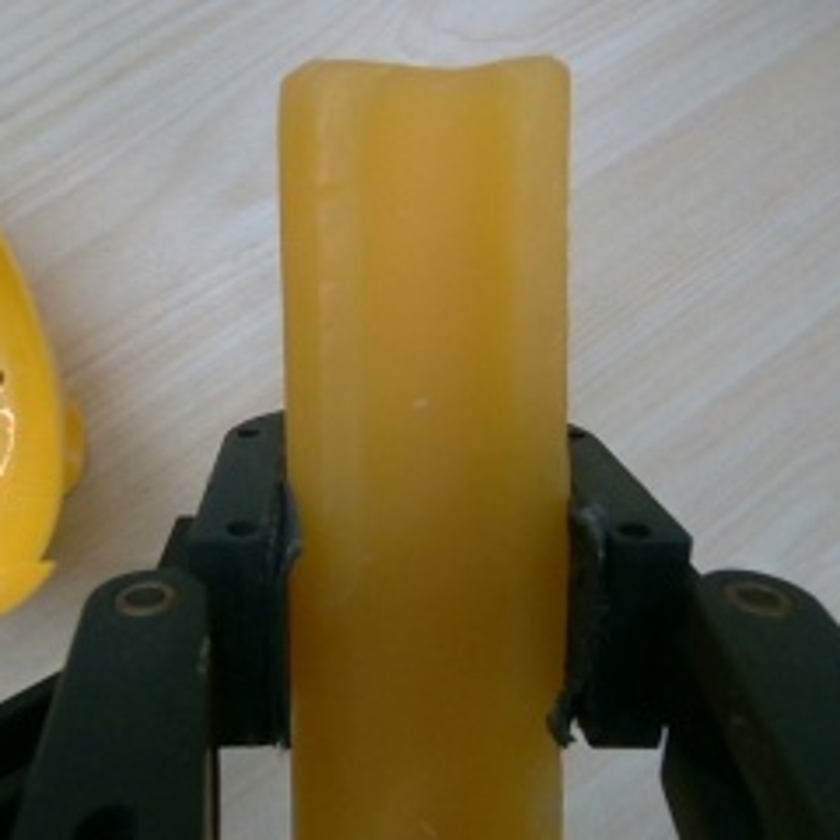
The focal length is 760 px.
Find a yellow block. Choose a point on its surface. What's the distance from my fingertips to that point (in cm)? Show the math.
Where the fingertips would meet: at (408, 470), depth: about 11.4 cm
Yellow block: at (421, 148), depth: about 8.0 cm
Forward = object depth - fingertip depth = 8.0 - 11.4 = -3.4 cm
Right of the fingertips: about -0.1 cm
Down from the fingertips: about -3.6 cm
Straight-line distance = sqrt(forward^2 + right^2 + down^2) = sqrt((-3.4)^2 + (-0.1)^2 + (-3.6)^2) = 5.0 cm
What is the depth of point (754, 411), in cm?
24.9
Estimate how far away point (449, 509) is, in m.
0.083
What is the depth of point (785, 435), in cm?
25.0
